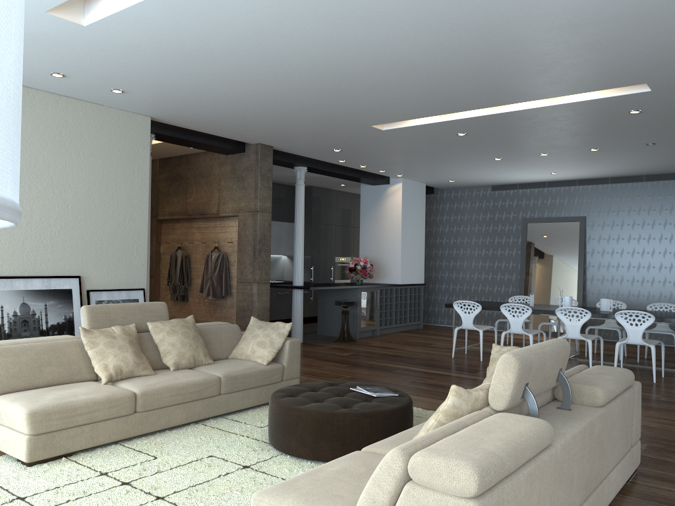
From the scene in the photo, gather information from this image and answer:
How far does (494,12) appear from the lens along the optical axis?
3.85m

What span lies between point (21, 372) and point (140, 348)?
0.92 metres

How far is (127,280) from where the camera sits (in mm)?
6615

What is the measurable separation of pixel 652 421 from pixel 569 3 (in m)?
3.57

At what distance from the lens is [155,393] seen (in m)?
4.33

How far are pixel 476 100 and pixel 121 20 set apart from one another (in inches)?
136

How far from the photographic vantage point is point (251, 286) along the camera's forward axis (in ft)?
27.2

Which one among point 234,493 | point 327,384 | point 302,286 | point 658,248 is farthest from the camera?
point 658,248

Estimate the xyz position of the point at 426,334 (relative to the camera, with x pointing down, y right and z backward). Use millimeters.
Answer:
(1547, 1697, -11109)

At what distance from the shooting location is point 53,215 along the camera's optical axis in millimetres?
5946

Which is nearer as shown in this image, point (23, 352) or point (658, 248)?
point (23, 352)

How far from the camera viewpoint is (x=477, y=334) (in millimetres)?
11270

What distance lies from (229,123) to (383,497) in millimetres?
5829

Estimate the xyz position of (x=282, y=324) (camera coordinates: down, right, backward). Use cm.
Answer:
(69, -53, -561)

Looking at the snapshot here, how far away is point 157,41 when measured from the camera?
447 centimetres

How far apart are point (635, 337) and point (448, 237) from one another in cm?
603

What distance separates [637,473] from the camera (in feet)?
12.4

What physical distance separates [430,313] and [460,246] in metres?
1.64

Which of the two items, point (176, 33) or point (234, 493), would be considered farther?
point (176, 33)

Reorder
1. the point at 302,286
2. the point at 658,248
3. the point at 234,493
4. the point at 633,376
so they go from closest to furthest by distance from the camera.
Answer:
1. the point at 234,493
2. the point at 633,376
3. the point at 302,286
4. the point at 658,248

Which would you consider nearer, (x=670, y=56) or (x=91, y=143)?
(x=670, y=56)

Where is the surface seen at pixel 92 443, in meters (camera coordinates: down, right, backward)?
(1.29, -1.65, -3.95)

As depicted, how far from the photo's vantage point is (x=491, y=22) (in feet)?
13.2
